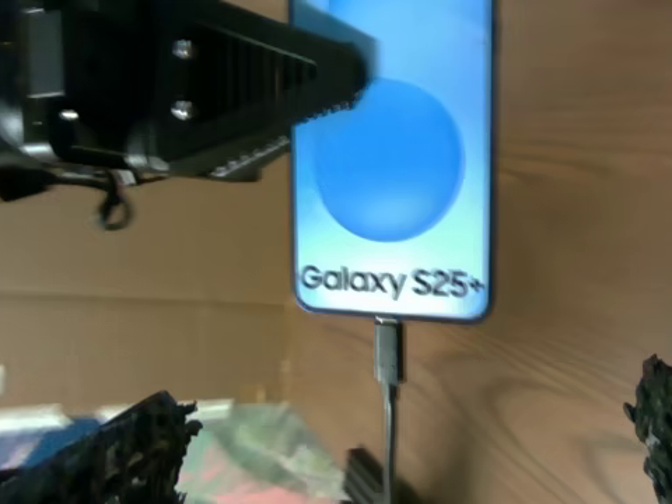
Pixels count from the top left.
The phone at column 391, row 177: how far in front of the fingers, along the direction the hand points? 0.08 m
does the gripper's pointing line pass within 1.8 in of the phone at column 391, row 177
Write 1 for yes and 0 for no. 1
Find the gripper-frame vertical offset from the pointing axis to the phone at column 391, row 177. up 0.03 m
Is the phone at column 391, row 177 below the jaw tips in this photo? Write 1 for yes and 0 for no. 0
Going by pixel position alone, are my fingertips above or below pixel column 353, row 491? above
